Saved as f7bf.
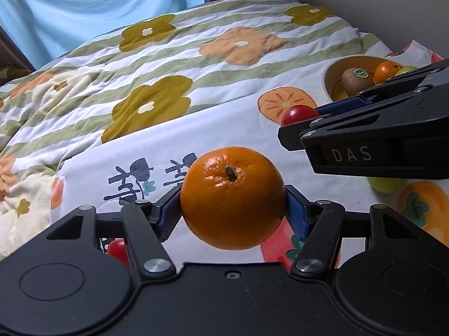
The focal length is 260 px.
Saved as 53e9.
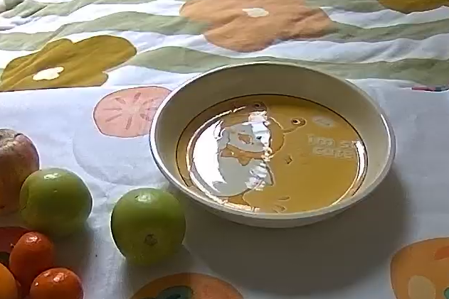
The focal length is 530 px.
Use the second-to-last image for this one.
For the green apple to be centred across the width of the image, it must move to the left.
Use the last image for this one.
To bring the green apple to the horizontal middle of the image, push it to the right.
